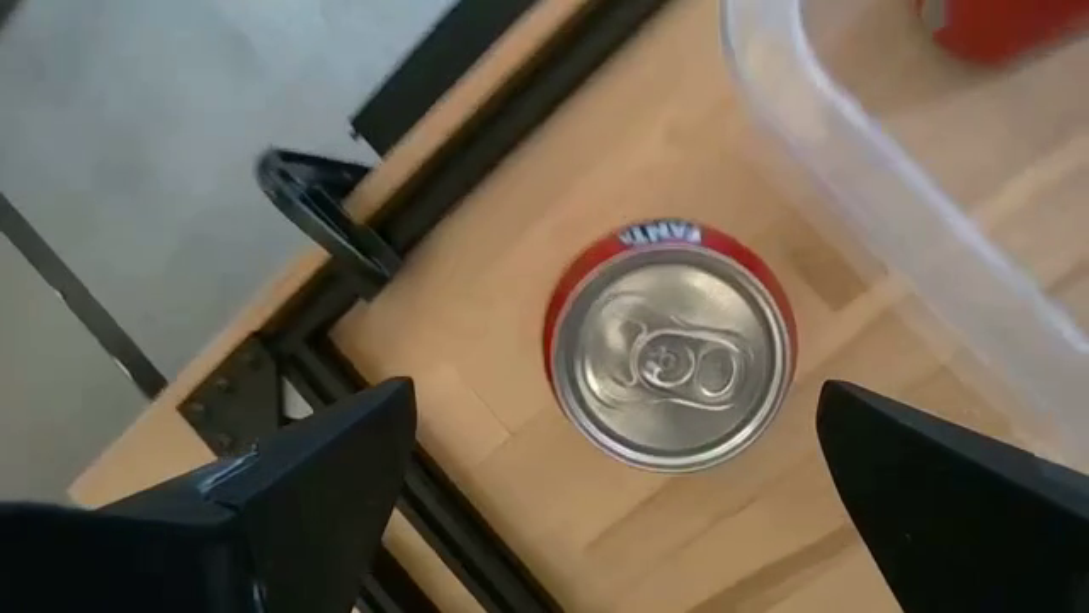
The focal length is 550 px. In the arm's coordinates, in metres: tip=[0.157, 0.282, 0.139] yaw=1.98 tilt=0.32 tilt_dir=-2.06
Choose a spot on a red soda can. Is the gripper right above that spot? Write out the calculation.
Red soda can: pixel (667, 346)
Spot straight below the gripper: (611, 381)
Gap right in the picture ≈ 0.013 m
Gap up in the picture ≈ 0.009 m
Picture right, in the arm's axes = (cos(yaw), sin(yaw)) = (cos(1.98), sin(1.98)) = (-0.398, 0.917)
Picture up, in the arm's axes = (-sin(yaw), cos(yaw)) = (-0.917, -0.398)
Move = gap right · picture right + gap up · picture up = 0.013 · (-0.398, 0.917) + 0.009 · (-0.917, -0.398) = (-0.013, 0.008) m
New position = tip + move = (0.157, 0.282) + (-0.013, 0.008) = (0.144, 0.290) m
Length of the move = √((-0.013)² + 0.008²) = 0.015 m
Lined up (within 0.02 m)? 0.015 < 0.02, so yes
